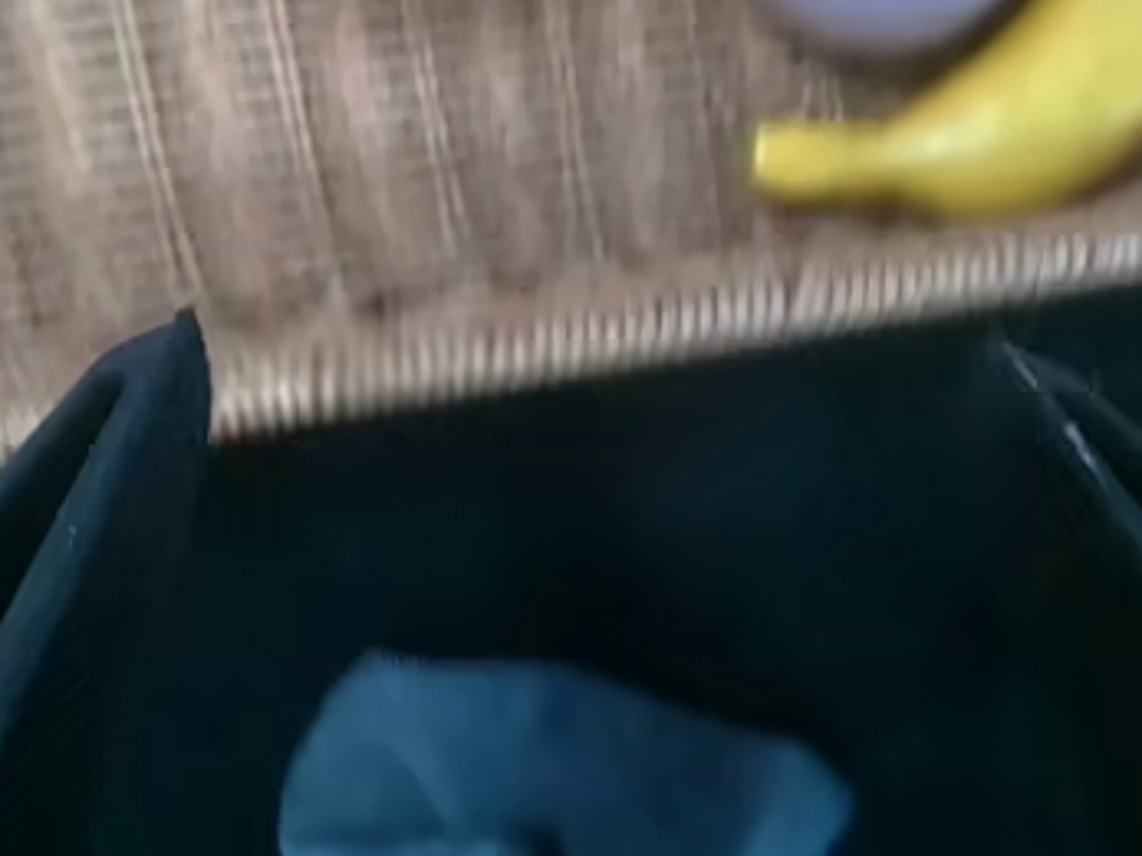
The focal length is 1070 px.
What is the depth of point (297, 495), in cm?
23.2
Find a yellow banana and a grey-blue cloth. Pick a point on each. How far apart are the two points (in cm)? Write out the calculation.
Yellow banana: pixel (1054, 103), depth ≈ 20.1 cm
Grey-blue cloth: pixel (544, 831), depth ≈ 20.2 cm
Difference across the image ≈ 16.8 cm
Depth difference = 20.2 − 20.1 = 0.1 cm
Straight-line distance = √(difference across the image² + depth difference²) = √(16.8² + 0.1²) = 16.8 cm
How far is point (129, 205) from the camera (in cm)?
21.6
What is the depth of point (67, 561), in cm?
9.2
